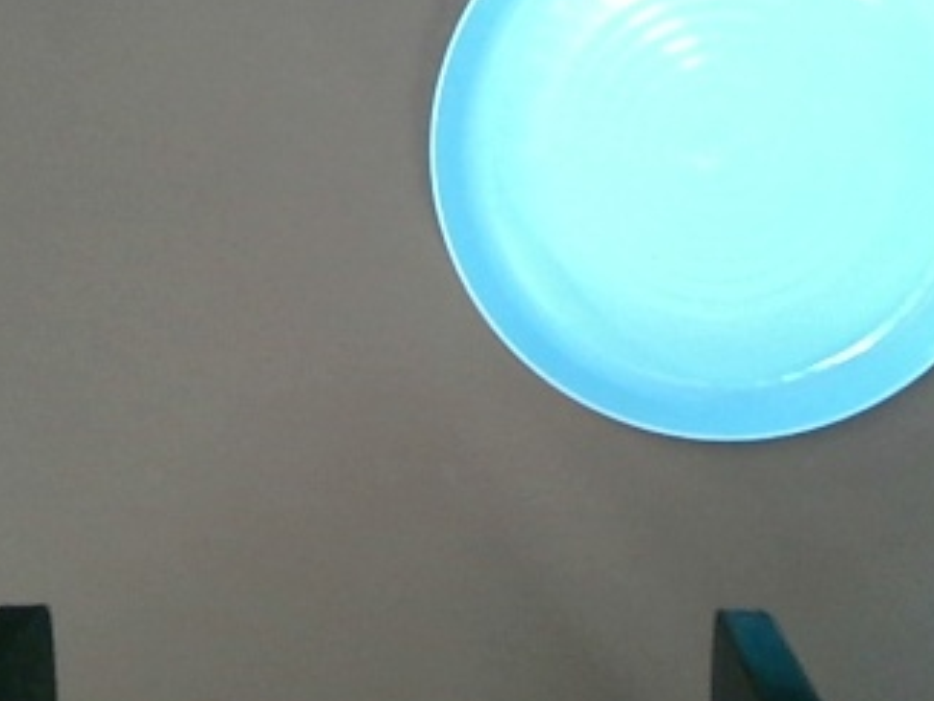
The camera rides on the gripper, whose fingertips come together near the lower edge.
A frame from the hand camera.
in gripper frame, up/down to the light blue plate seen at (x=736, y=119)? -> up: 86 mm
how much do we shift the wrist sideways to center the fingers on the light blue plate -> right: 101 mm
Is the light blue plate still farther away than 460 mm along the line the tool tip is pointing? Write 1 for yes and 0 for no. -> 0
